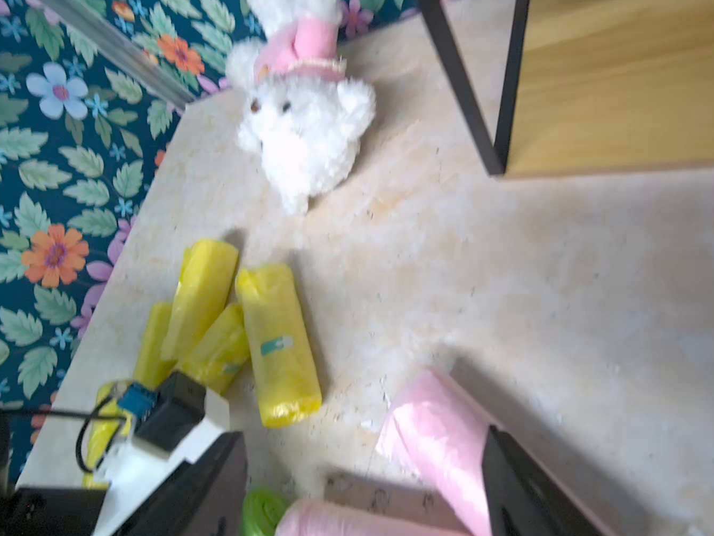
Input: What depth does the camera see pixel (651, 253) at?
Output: 8.9 inches
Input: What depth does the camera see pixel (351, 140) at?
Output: 13.5 inches
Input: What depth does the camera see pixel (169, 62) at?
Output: 27.2 inches
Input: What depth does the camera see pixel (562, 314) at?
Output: 9.5 inches
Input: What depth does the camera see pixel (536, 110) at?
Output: 11.5 inches
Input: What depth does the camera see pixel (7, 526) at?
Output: 7.8 inches
